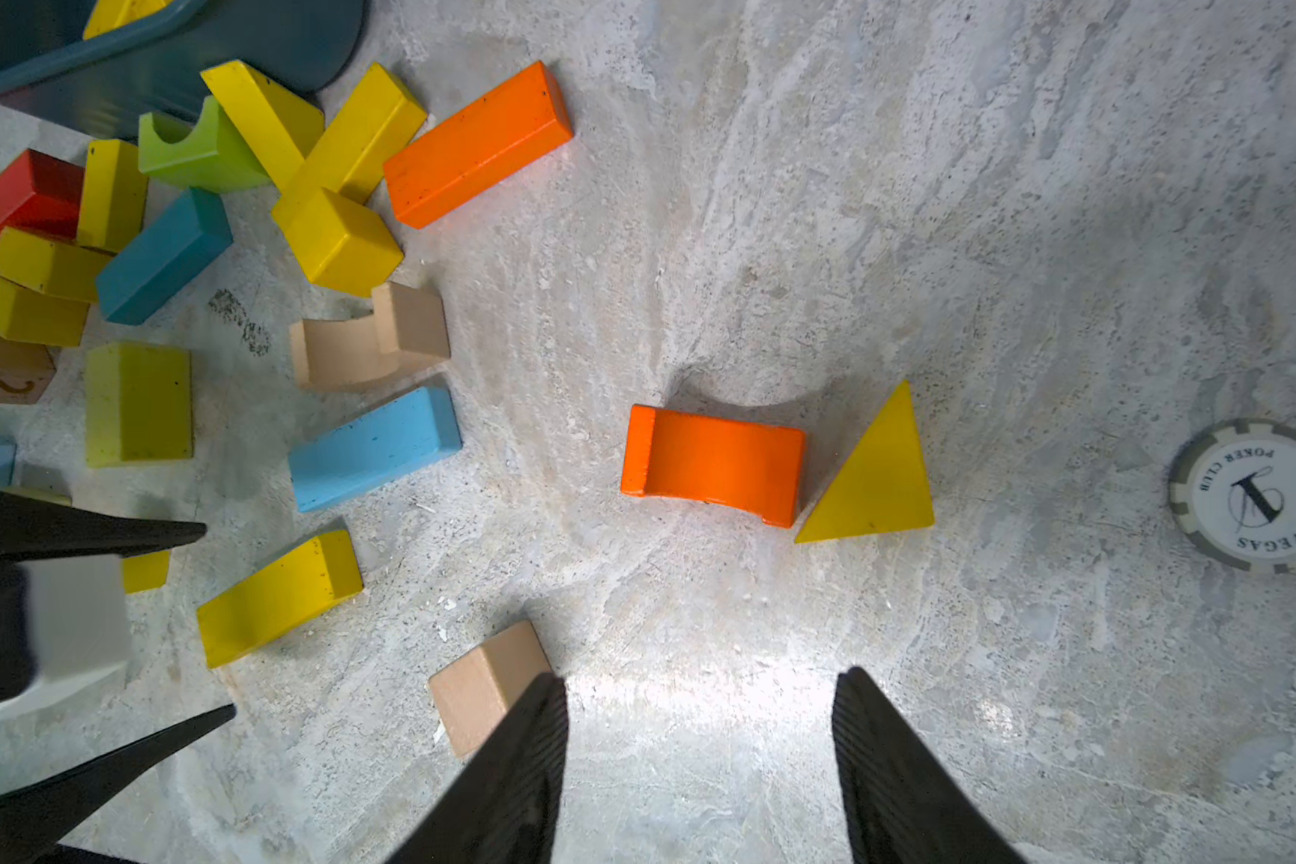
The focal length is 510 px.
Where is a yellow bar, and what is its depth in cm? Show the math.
Location: (309, 581)
Edge pixels: (261, 569), (294, 628)
Size in the image = sqrt((294 - 261)^2 + (628 - 569)^2) = 68 px
Real size ≈ 3.1 cm
Depth = focal length * real size / size in the image = 510 * 3.1 / 68 = 23.2 cm
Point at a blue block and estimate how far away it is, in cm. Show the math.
Location: (174, 250)
Edge pixels: (102, 314), (222, 204)
Size in the image = sqrt((222 - 102)^2 + (314 - 204)^2) = 163 px
Real size ≈ 9.3 cm
Depth = focal length * real size / size in the image = 510 * 9.3 / 163 = 29.1 cm
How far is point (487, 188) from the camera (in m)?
0.233
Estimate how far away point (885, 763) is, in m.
0.070
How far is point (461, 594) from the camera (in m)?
0.224
